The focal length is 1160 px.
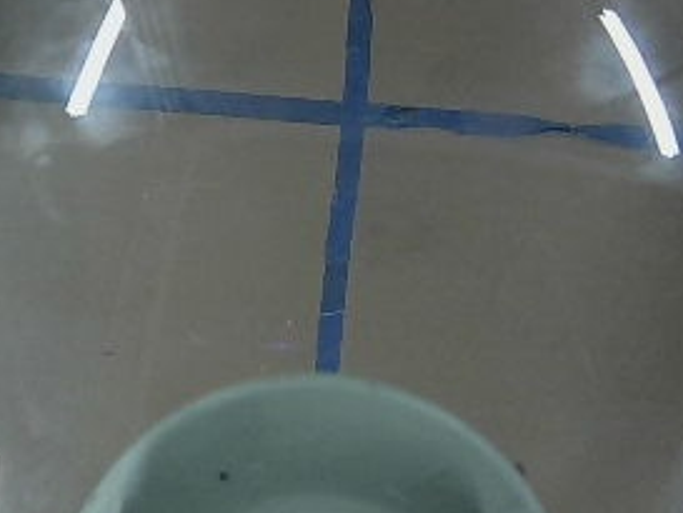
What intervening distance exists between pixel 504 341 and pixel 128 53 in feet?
0.648

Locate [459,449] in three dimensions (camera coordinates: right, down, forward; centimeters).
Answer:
(1.6, 2.6, 16.3)

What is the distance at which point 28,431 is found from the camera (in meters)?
0.490

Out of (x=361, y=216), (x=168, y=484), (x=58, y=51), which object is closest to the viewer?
(x=168, y=484)

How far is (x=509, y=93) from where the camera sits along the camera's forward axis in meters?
0.482

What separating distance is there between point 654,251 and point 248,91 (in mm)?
182

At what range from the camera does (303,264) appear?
48.8 cm

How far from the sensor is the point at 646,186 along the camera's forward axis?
1.628ft

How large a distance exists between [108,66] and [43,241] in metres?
0.078

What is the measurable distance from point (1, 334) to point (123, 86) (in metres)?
0.117

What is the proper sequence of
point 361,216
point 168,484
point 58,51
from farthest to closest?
point 361,216
point 58,51
point 168,484

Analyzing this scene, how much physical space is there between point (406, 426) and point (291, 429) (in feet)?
0.052

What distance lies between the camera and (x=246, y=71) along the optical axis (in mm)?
468

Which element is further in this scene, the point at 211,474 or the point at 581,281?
the point at 581,281

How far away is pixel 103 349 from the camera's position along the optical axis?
1.594 ft

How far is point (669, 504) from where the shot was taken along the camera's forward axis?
524 mm

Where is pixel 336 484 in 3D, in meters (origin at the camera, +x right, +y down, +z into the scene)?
(-0.001, 0.030, 0.157)

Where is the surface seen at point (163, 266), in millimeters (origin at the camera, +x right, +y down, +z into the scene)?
(-74, 4, 482)

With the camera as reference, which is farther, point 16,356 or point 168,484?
point 16,356

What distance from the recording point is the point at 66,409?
489mm

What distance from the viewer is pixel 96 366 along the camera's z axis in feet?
1.598

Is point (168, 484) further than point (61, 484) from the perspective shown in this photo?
No

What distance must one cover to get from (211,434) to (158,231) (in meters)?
0.325
